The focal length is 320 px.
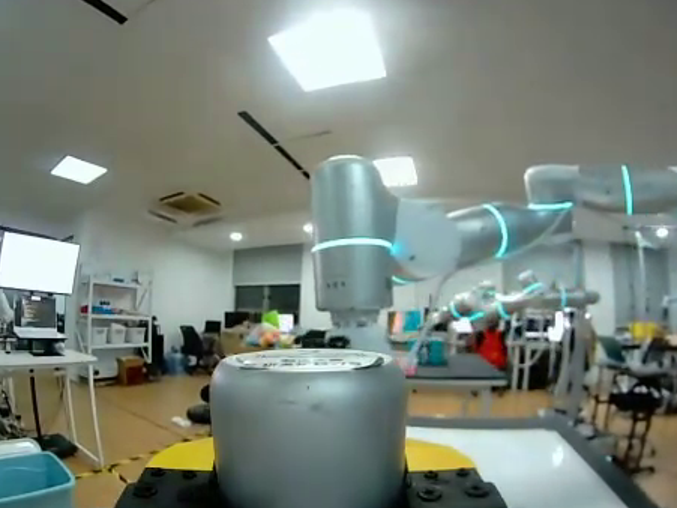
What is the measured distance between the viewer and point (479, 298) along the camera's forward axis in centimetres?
162.1

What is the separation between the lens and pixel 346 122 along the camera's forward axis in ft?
8.39

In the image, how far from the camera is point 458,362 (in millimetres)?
1942

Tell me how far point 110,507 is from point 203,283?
4812mm

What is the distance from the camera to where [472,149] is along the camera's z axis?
9.272 feet

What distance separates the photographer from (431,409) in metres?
3.09

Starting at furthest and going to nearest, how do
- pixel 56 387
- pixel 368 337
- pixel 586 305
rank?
1. pixel 56 387
2. pixel 586 305
3. pixel 368 337

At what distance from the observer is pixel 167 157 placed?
2842 millimetres

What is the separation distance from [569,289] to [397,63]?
1.81 metres

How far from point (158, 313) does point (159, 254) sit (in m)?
0.99

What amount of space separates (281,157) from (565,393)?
126.44 inches

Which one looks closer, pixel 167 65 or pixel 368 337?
pixel 368 337

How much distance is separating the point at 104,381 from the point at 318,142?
4.12m

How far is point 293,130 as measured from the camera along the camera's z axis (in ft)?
8.68

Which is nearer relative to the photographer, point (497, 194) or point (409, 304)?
point (497, 194)

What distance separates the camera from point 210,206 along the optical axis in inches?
167.17

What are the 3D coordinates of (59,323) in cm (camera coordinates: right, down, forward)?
(-413.9, 84.6, 328.9)

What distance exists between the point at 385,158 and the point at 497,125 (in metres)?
1.20

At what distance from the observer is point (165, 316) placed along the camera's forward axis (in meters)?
4.70

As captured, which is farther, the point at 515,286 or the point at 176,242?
the point at 176,242

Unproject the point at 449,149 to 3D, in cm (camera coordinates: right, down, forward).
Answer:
(108.6, -105.0, 288.5)

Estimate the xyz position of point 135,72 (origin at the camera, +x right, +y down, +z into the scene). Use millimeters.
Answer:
(-1371, -1367, 1653)

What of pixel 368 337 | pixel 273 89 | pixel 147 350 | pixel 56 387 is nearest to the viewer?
pixel 368 337
